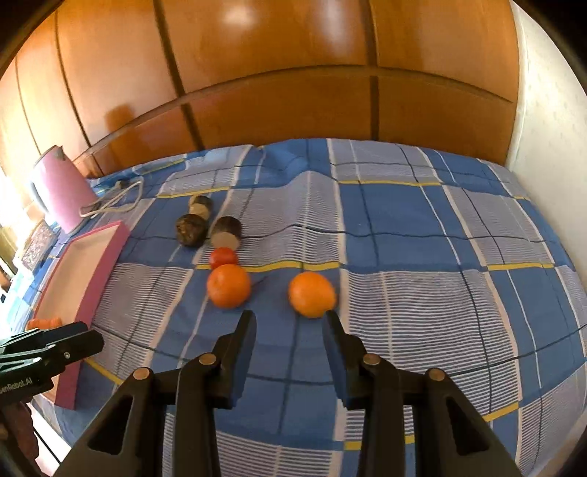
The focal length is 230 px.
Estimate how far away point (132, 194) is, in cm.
42.1
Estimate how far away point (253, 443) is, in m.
0.118
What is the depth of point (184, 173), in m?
0.414
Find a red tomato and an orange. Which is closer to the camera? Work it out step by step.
Red tomato: at (223, 255), depth ≈ 22.3 cm
Orange: at (312, 295), depth ≈ 17.3 cm
Comparison: 17.3 < 22.3
Closer: orange
